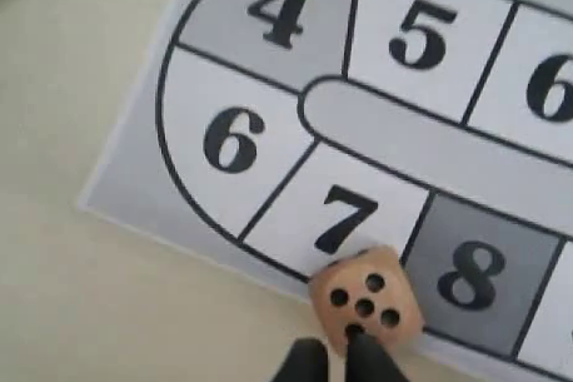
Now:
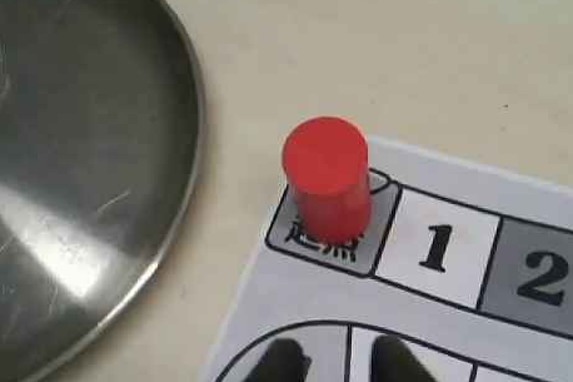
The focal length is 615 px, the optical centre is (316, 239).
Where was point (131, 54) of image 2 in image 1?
out of view
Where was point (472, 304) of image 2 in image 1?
out of view
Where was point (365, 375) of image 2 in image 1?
[378, 7]
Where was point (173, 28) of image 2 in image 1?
out of view
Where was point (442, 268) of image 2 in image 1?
out of view
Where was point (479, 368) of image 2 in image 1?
[520, 8]
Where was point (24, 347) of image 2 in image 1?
out of view
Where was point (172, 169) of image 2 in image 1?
out of view
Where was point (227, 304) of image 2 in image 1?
out of view
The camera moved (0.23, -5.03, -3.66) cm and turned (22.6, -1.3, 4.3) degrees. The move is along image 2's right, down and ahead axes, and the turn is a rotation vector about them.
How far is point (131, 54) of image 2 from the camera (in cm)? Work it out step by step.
In image 1: out of view, so can't triangulate
Estimated depth: about 32.6 cm
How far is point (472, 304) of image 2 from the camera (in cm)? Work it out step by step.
In image 1: out of view, so can't triangulate
Estimated depth: about 26.6 cm
